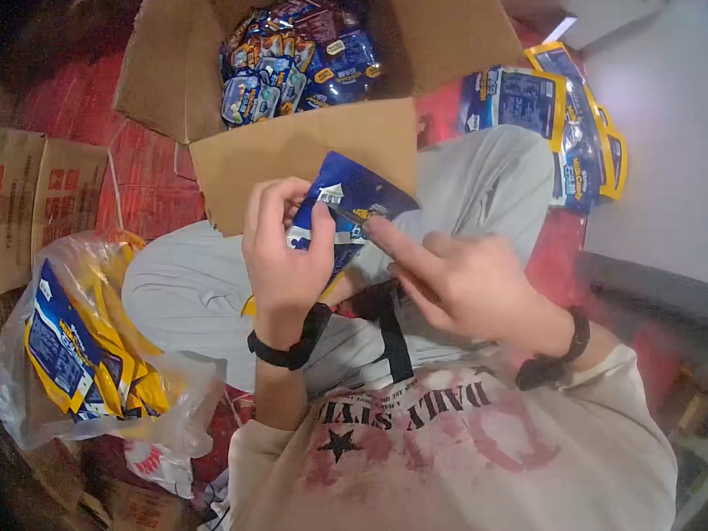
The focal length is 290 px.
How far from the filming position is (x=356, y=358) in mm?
445

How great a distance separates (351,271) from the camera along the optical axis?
47.5 cm

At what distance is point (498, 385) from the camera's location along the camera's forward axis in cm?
28.7

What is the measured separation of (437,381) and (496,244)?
7.58 inches

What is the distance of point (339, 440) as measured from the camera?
0.261 metres

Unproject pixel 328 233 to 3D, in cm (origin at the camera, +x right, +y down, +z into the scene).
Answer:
(-2.3, -3.0, 26.0)

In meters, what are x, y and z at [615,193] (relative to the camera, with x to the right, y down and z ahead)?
(0.616, -0.184, 0.447)

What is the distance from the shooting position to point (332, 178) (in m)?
0.270

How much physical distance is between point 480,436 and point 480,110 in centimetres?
60.9

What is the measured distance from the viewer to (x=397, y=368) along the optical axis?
40.5 cm

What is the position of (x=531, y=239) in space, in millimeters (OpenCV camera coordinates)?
(269, -43, 375)

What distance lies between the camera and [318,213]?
0.259 meters

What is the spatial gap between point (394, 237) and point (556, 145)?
0.492 metres

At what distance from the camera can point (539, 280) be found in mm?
652

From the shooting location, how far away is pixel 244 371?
366 millimetres
